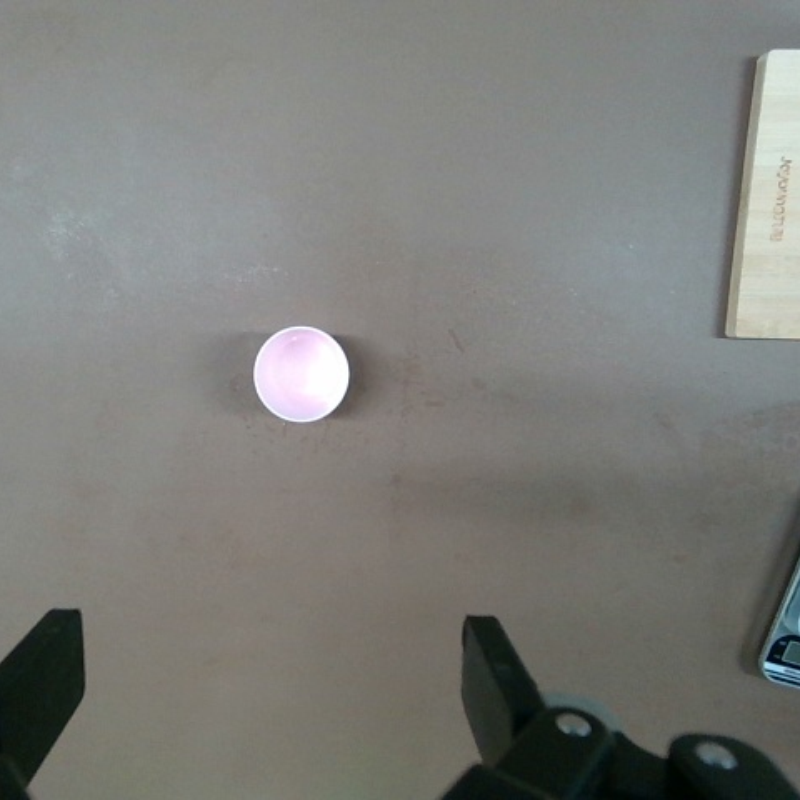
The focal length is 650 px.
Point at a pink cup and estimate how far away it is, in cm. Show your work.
Location: (300, 365)
Opposite edges: (254, 375), (349, 375)
Apparent size = 349 - 254 = 95 px
Physical size: about 8.3 cm
Depth = focal length * physical size / apparent size = 650 * 8.3 / 95 = 56.8 cm
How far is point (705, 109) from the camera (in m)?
0.56
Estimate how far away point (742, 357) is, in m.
0.59
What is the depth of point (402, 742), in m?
0.66
